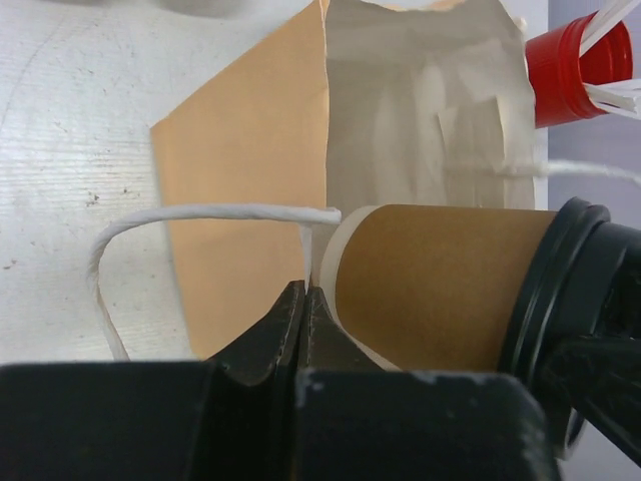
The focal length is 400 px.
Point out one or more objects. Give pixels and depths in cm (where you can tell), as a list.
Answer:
- white cord handle (200, 212)
- bench (70, 120): 32.3 cm

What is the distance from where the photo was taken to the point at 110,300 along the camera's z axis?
0.35m

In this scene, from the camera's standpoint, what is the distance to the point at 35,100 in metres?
0.31

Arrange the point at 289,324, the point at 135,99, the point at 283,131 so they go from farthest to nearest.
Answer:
the point at 135,99
the point at 283,131
the point at 289,324

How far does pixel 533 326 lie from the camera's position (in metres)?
0.10

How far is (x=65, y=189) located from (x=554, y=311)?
1.172 ft

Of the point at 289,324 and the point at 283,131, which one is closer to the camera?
the point at 289,324

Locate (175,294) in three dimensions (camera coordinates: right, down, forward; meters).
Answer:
(-0.134, 0.046, 0.370)

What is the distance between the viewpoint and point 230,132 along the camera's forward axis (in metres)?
0.20

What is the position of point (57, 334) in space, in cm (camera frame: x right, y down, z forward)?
(-22.0, 7.5, 32.8)

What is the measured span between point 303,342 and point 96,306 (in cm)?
31.7

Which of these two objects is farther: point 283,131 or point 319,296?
point 283,131

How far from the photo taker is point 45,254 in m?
0.32

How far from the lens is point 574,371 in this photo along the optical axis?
0.10 metres

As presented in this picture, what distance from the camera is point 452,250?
0.14m

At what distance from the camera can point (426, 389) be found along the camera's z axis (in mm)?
32

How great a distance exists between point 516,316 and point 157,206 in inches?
12.85
